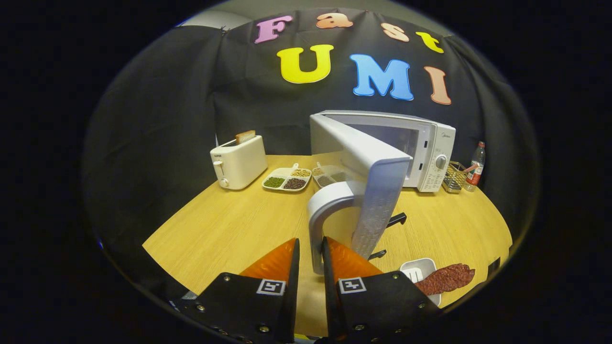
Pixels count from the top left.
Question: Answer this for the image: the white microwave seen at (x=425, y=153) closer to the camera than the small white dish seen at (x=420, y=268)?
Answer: no

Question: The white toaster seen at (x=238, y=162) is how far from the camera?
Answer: 46.0 cm

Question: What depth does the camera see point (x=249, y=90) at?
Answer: 71.3 cm

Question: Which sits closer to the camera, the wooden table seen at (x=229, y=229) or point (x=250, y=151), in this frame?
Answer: the wooden table seen at (x=229, y=229)

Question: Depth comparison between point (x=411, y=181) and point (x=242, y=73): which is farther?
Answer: point (x=242, y=73)

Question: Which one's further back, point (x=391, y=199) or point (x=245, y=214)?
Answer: point (x=245, y=214)

